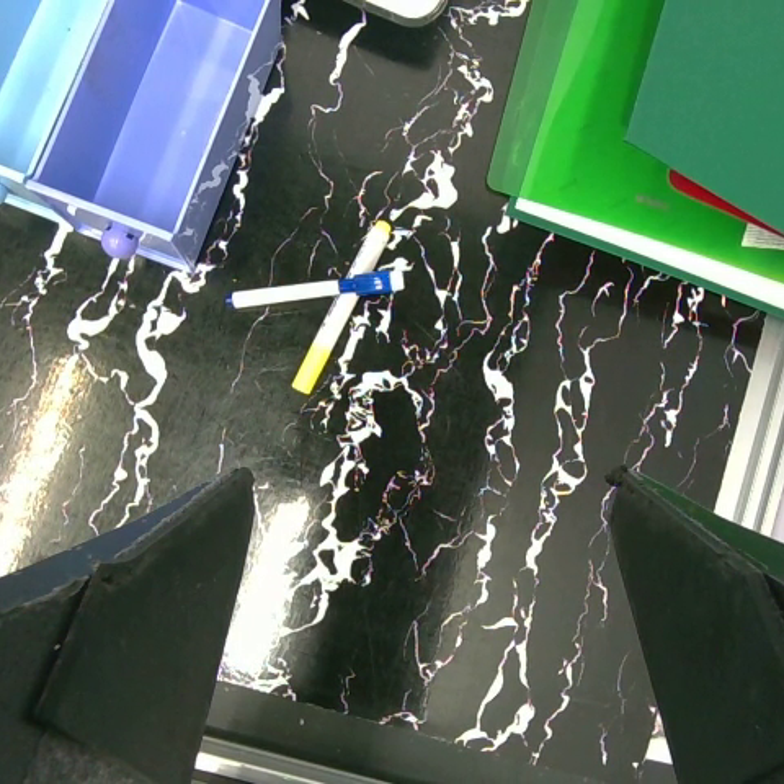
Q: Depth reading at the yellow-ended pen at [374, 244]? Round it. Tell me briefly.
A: Roughly 16 inches from the viewpoint.
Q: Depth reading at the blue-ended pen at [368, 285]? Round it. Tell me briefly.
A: Roughly 16 inches from the viewpoint.
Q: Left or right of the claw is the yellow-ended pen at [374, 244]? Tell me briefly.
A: That's left.
